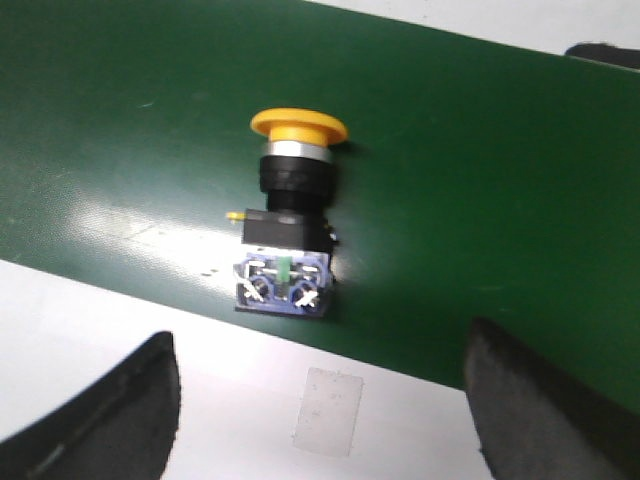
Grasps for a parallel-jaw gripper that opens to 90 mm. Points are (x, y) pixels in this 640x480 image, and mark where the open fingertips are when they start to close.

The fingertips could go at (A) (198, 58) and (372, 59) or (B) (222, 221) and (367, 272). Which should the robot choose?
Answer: B

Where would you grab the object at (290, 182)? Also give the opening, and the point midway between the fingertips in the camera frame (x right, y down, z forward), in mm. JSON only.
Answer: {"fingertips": [[226, 216], [356, 225]], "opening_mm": 56, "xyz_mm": [-11, -3, 209]}

